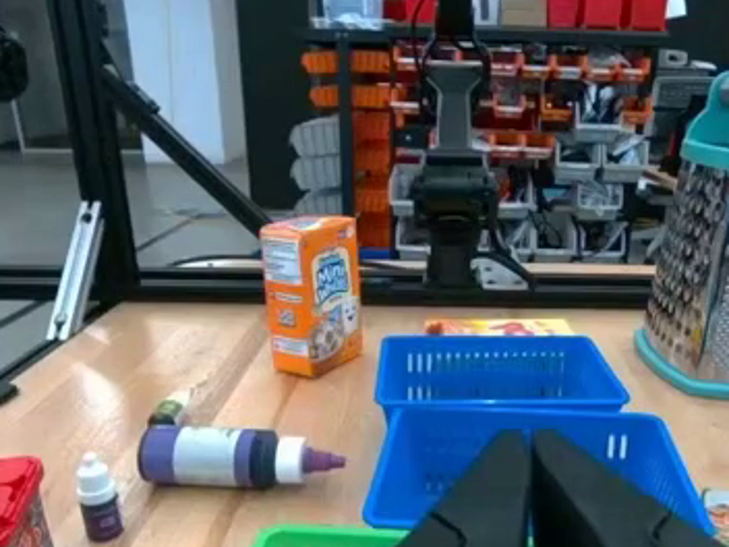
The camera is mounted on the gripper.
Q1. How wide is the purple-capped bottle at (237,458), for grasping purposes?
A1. ~3.3 cm

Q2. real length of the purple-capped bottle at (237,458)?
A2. ~11.9 cm

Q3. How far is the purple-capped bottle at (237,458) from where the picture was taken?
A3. ~38.9 cm

